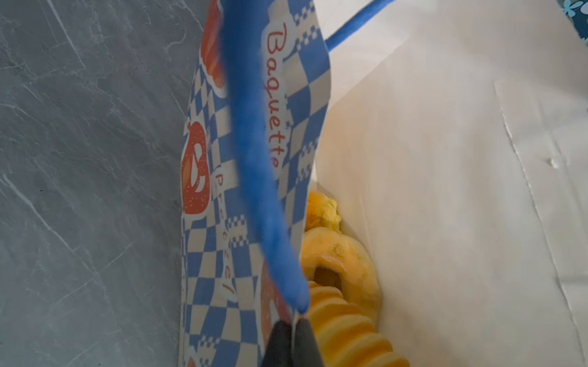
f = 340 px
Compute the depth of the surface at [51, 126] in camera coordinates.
around 31 centimeters

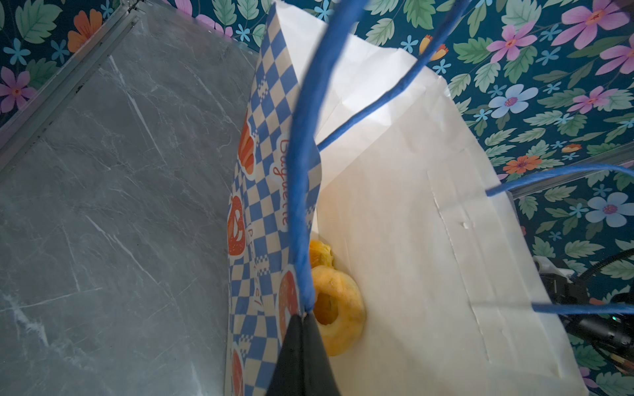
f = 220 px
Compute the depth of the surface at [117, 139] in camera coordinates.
around 33 centimeters

